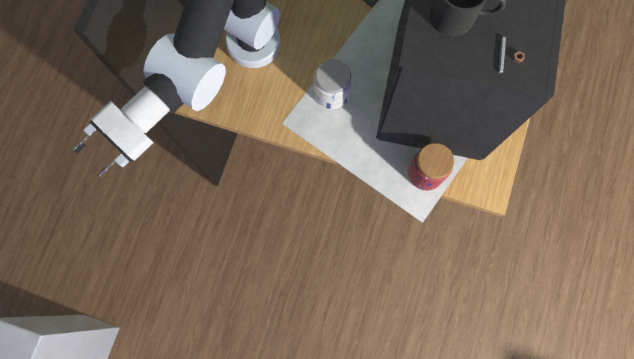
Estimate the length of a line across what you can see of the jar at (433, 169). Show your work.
True size ~ 8.0 cm
Edges: (417, 153), (443, 179)
Apparent size = sqrt((443 - 417)**2 + (179 - 153)**2) = 37 px
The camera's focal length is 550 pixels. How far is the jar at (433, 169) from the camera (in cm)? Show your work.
Depth = focal length * true size / apparent size = 550 * 8.0 / 37 = 118.9 cm
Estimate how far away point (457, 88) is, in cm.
95.1
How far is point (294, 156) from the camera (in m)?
2.277
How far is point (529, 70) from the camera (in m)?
0.919
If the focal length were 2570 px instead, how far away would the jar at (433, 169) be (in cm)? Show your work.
Depth = focal length * true size / apparent size = 2570 * 8.0 / 37 = 555.7 cm
